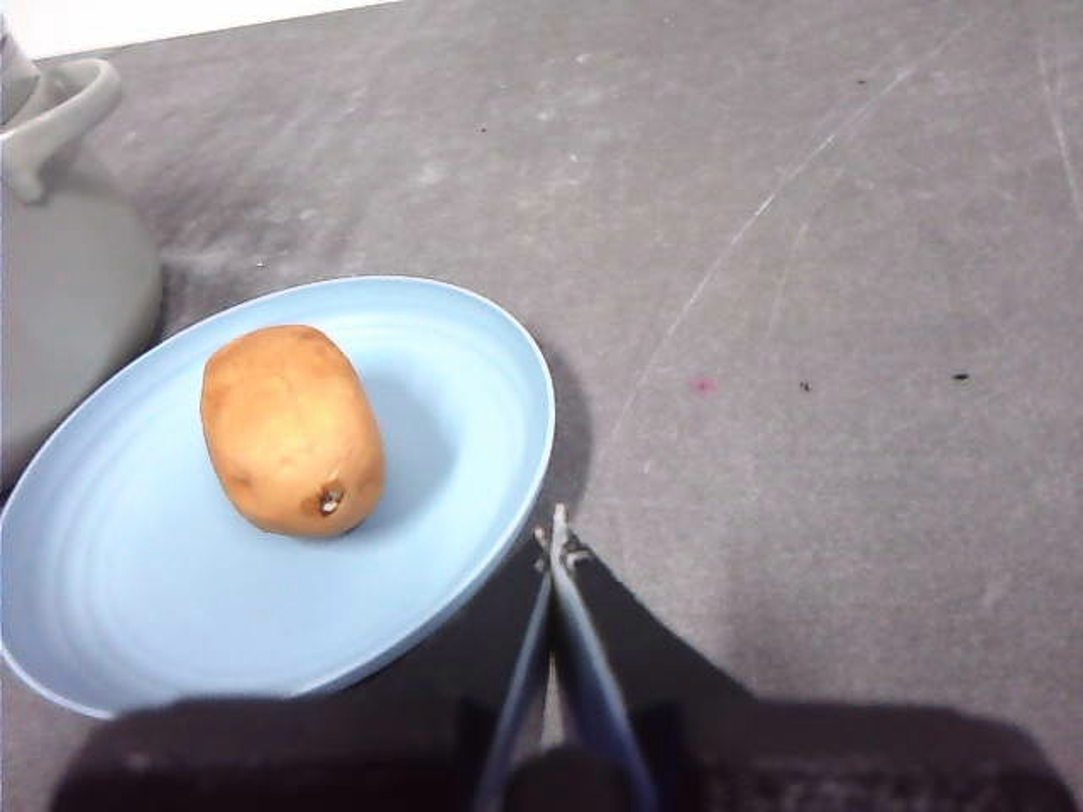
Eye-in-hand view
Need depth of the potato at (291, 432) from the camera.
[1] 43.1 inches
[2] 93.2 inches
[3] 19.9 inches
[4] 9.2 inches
[4]
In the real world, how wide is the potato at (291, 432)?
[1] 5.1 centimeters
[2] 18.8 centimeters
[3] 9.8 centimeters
[1]
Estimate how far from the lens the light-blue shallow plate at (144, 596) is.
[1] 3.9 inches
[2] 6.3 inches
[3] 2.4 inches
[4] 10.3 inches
[4]
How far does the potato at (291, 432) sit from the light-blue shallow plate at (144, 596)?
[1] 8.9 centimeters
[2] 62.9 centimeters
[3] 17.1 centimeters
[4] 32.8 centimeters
[1]
